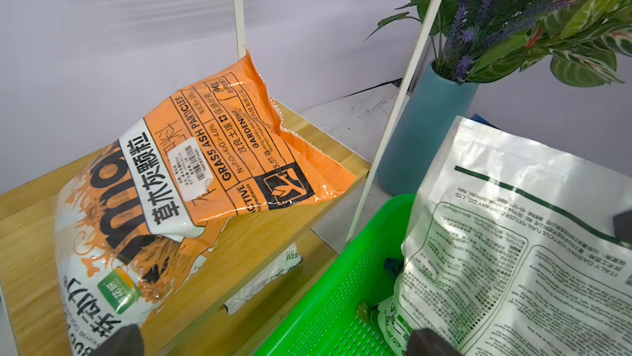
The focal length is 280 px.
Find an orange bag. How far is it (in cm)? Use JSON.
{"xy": [209, 161], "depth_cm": 16.6}
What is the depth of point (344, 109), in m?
0.70
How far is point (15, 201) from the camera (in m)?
0.24
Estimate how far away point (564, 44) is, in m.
0.30
